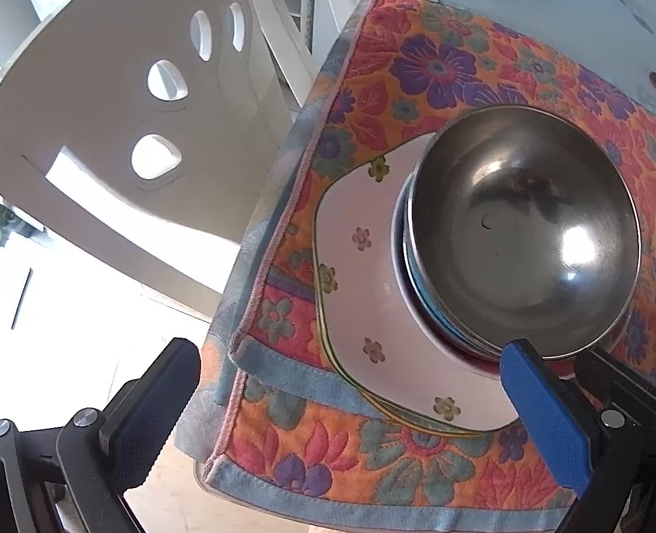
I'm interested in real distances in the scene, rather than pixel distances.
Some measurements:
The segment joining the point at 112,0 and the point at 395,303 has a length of 27.5 cm.
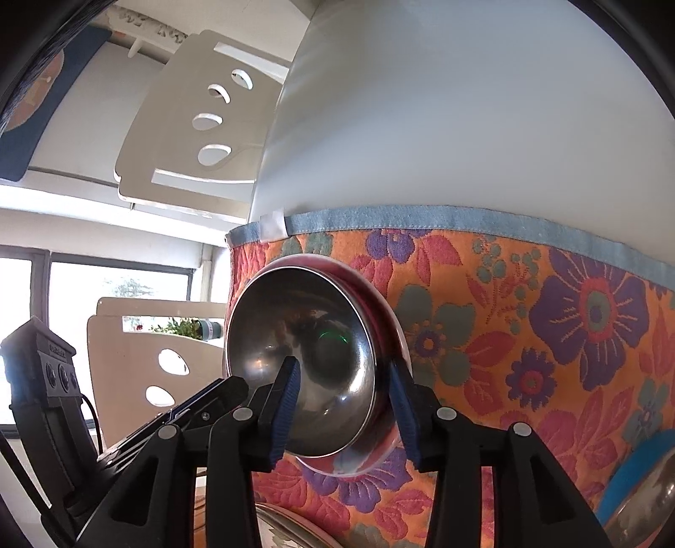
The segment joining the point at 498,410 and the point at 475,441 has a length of 11.3 cm.
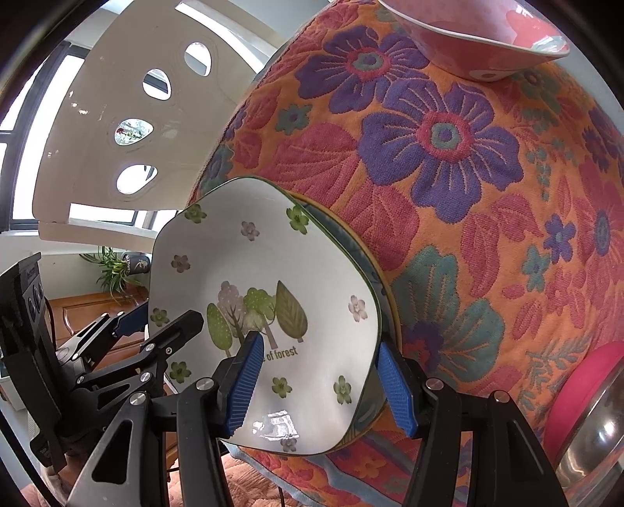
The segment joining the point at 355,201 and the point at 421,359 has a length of 10.8 cm.
